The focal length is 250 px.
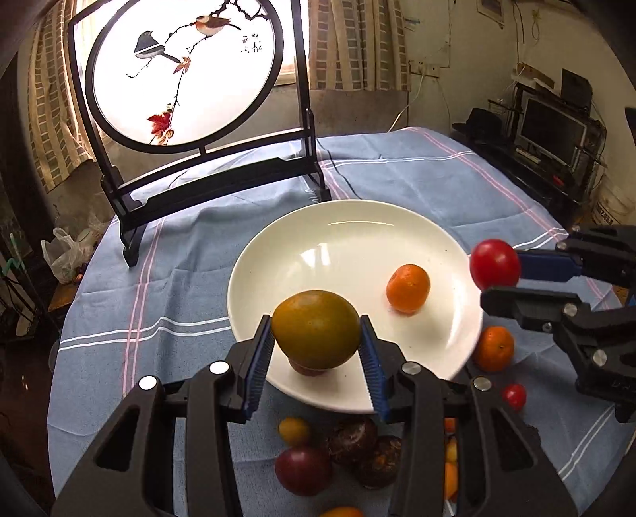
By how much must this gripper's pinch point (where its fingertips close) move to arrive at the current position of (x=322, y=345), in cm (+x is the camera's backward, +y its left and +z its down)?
(3.5, -0.3, -0.1)

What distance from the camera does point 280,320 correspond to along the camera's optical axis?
0.336 feet

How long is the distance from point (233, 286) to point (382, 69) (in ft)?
3.177

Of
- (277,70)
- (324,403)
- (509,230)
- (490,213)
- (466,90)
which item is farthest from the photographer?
(466,90)

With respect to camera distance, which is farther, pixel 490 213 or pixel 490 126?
pixel 490 126

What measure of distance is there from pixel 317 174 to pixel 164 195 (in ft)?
0.855

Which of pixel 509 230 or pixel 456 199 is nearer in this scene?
pixel 509 230

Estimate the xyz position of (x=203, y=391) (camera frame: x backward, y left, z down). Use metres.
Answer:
(-0.063, 0.035, 0.041)

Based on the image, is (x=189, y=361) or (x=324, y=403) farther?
(x=189, y=361)

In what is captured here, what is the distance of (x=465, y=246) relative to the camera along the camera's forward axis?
293 mm

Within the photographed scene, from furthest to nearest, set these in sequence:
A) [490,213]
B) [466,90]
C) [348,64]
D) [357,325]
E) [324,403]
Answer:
1. [466,90]
2. [348,64]
3. [490,213]
4. [324,403]
5. [357,325]

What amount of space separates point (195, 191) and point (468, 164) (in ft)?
1.882

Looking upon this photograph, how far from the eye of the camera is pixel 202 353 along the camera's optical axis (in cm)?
21.4

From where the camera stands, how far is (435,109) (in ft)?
3.196

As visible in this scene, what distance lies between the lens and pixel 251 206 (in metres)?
0.394

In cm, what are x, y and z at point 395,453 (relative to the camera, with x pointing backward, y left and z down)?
(-12.7, -5.7, 13.6)

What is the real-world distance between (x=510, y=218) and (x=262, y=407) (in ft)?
1.528

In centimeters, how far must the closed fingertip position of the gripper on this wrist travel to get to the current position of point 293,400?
9.8

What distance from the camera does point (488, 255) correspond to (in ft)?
0.326

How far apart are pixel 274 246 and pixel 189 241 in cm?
14.3

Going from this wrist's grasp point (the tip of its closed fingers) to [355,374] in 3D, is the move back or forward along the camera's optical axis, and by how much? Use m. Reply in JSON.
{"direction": "forward", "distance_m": 0.059}

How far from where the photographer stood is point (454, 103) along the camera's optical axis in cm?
96.5

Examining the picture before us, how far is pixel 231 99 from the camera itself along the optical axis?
0.936 feet

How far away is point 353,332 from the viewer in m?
0.102

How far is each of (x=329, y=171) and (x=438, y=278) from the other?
30.9 centimetres

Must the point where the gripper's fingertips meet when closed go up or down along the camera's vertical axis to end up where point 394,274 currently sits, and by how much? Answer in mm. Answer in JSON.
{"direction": "up", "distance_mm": 23}

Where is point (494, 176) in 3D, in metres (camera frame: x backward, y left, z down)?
(-0.409, -0.398, -0.188)
